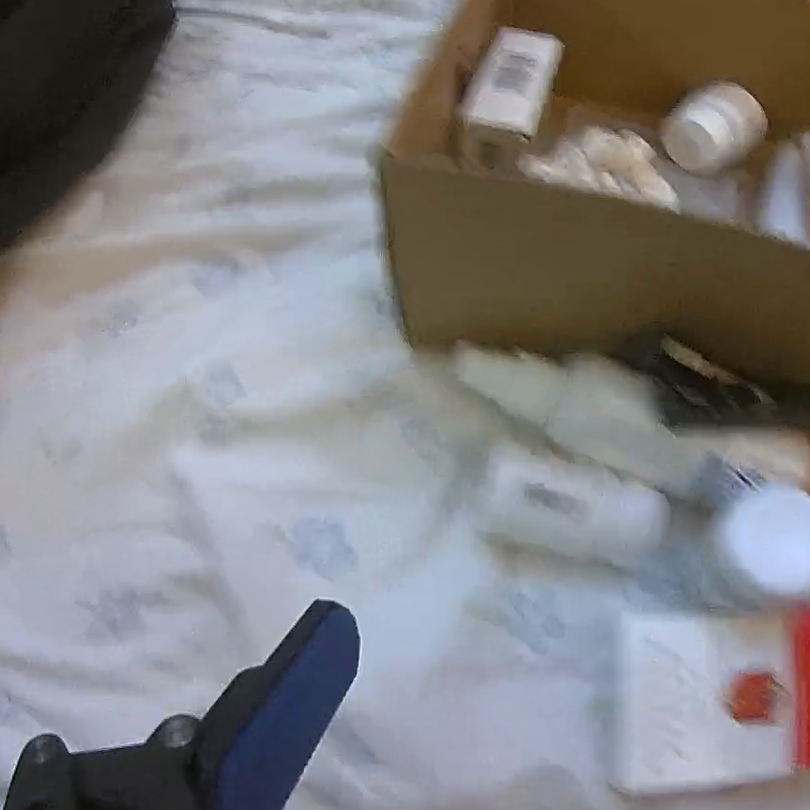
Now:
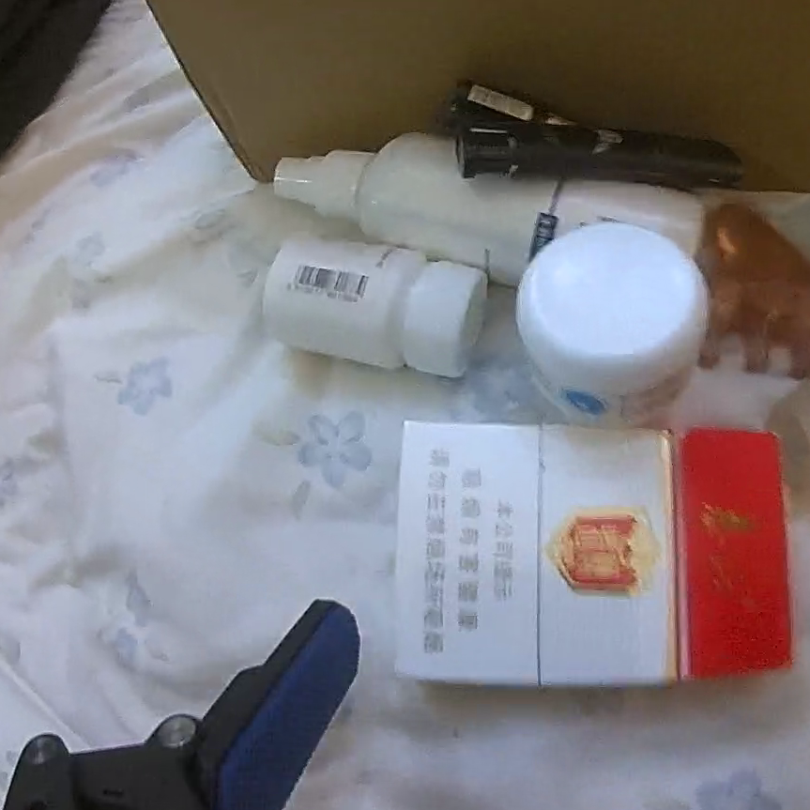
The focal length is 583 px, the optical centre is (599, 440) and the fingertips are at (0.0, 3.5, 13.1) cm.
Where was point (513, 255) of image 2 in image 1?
[682, 478]
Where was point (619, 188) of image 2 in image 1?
[764, 432]
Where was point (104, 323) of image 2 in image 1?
[253, 469]
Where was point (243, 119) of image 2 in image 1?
[423, 303]
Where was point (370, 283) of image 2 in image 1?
[590, 506]
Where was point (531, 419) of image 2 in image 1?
[697, 607]
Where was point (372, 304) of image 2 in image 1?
[586, 520]
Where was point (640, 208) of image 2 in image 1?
[777, 451]
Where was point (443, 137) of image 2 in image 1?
[629, 368]
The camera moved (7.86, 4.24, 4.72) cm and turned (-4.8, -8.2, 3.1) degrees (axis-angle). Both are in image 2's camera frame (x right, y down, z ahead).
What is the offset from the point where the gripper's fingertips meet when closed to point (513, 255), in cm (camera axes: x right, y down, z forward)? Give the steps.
In image 1: (682, 478)
Lens distortion: small
Without the rotation = (682, 478) rotated by (4.8, 8.2, -3.1) degrees = (770, 422)
Shift in x = 770 - 513 = 257 px
Pixels from centre = 770 - 599 = 171 px
Depth = (focal length × move right - pixels from centre × move ahead) / shift = (583 × 7.86 - 171 × 4.72) / 257 = (4582.38 - 807.12) / 257 = 3775.26 / 257 = 14.7 cm
Right of the camera ≈ -2.3 cm
Down from the camera ≈ -4.9 cm
Offset = (right, down, depth) - fingertips = (-2.3, -4.9, 14.7) - (0.0, 3.5, 13.1) = (-2.3, -8.4, 1.6) cm
If I closed now, would that point be between the fingertips? no
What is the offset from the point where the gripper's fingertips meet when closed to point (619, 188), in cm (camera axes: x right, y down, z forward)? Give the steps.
In image 1: (764, 432)
Lens distortion: significant, but it mostly cancels in the depth
Without the rotation = (764, 432) rotated by (4.8, 8.2, -3.1) degrees = (858, 369)
Shift in x = 858 - 619 = 239 px
Pixels from centre = 858 - 599 = 259 px
Depth = (focal length × move right - pixels from centre × move ahead) / shift = (583 × 7.86 - 259 × 4.72) / 239 = (4582.38 - 1222.48) / 239 = 3359.9 / 239 = 14.1 cm
Right of the camera ≈ 0.5 cm
Down from the camera ≈ -6.5 cm
Offset = (right, down, depth) - fingertips = (0.5, -6.5, 14.1) - (0.0, 3.5, 13.1) = (0.5, -10.0, 1.0) cm
If I closed now, would that point be between the fingertips? no
